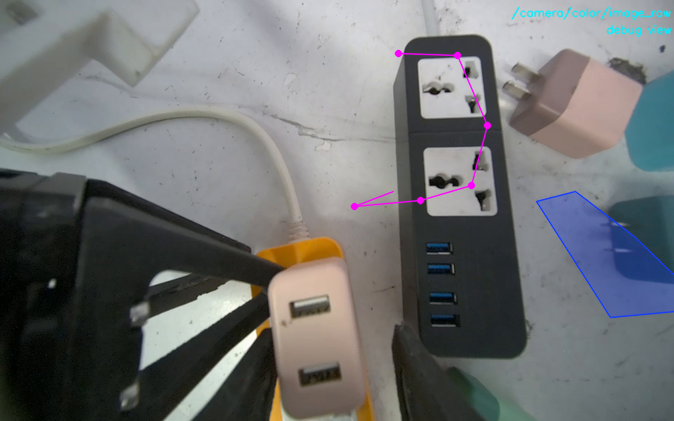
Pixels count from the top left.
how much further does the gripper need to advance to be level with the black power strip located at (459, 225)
Looks like 3.8 cm.
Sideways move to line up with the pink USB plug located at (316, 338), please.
That's 0.4 cm to the left.
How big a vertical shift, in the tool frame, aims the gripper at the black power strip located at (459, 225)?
Should be 2.5 cm up.
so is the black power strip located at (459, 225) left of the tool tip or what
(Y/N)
N.
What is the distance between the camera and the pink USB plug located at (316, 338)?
I'd say 7.1 cm.
